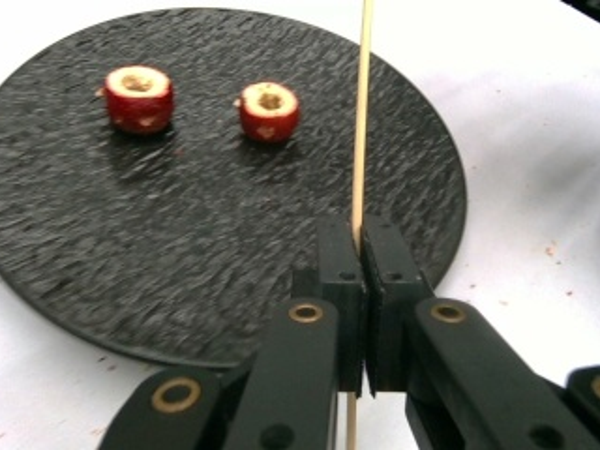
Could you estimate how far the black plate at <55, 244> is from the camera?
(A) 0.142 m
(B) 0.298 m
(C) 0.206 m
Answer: A
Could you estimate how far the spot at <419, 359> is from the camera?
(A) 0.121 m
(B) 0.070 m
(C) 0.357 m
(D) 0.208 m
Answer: B
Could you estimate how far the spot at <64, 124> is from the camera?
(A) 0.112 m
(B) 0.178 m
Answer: B
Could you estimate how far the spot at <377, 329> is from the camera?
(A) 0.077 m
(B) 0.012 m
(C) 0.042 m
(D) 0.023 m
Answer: A
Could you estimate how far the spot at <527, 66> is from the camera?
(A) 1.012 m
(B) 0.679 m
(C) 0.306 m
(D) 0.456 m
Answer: C
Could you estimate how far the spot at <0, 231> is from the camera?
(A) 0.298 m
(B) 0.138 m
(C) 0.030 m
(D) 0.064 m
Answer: B
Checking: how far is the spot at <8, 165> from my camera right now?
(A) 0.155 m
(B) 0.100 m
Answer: A
